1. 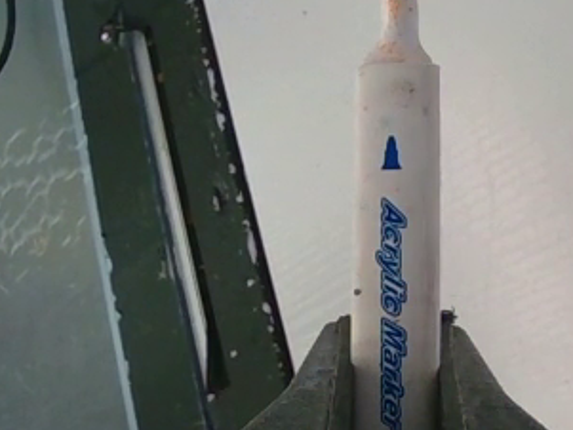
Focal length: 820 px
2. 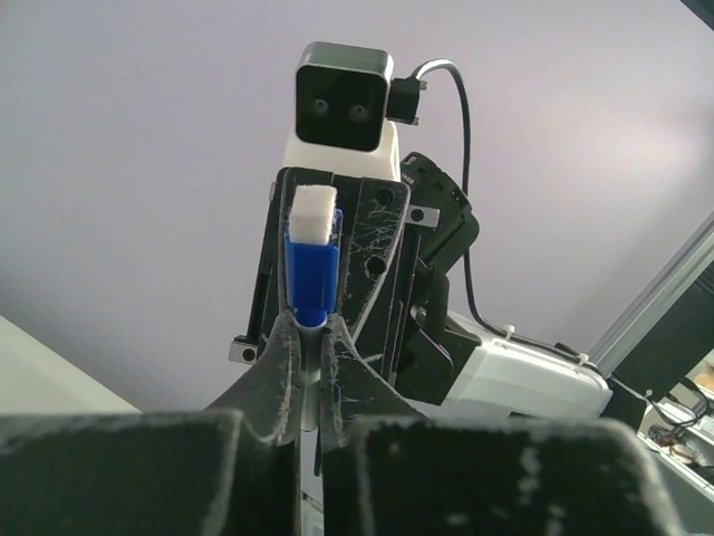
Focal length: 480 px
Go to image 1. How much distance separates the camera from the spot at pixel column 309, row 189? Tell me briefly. Estimated at 41.3 centimetres.
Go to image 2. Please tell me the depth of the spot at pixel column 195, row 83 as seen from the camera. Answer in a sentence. It's about 66.5 centimetres away.
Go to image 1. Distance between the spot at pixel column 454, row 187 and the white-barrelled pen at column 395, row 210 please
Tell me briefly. Just about 24.2 centimetres.
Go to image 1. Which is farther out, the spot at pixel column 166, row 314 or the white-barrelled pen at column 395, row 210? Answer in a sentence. It's the spot at pixel column 166, row 314.
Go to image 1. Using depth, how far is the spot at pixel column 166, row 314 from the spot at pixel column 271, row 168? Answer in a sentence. I get 10.8 centimetres.
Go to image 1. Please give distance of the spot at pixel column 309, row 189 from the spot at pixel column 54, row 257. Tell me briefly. Roughly 22.7 centimetres.
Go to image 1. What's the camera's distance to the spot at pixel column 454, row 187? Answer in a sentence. It's 35.1 centimetres away.
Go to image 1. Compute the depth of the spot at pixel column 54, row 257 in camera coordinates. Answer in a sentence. Its depth is about 56.6 centimetres.
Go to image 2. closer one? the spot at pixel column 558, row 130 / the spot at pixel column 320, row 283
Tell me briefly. The spot at pixel column 320, row 283, I think.
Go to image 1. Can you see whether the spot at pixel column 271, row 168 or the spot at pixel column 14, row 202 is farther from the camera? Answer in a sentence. The spot at pixel column 14, row 202, it's more distant.
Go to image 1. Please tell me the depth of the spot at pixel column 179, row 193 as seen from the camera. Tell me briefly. Estimated at 48.4 centimetres.
